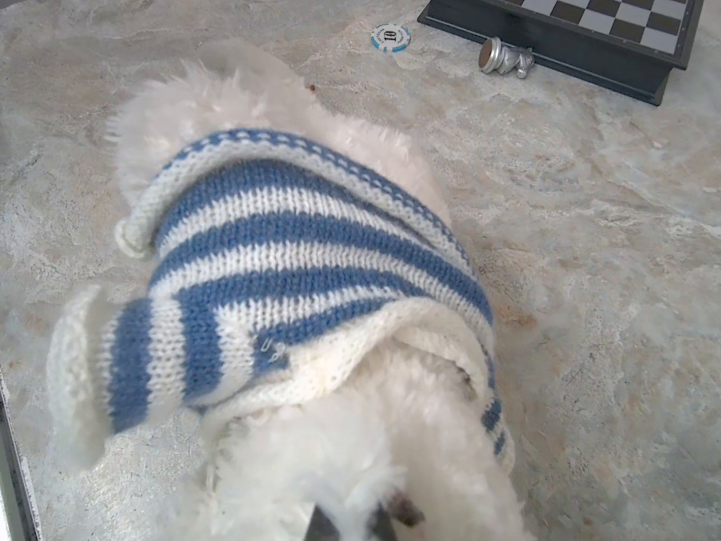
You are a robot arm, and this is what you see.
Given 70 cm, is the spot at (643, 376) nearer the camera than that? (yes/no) yes
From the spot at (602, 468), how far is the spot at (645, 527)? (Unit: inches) It's about 1.3 in.
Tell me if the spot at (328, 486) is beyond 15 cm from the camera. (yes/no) no
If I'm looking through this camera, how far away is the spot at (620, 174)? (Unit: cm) I'd say 38.3 cm.
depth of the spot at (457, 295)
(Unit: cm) It's about 13.6 cm away.
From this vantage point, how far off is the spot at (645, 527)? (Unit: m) Roughly 0.260 m from the viewpoint.
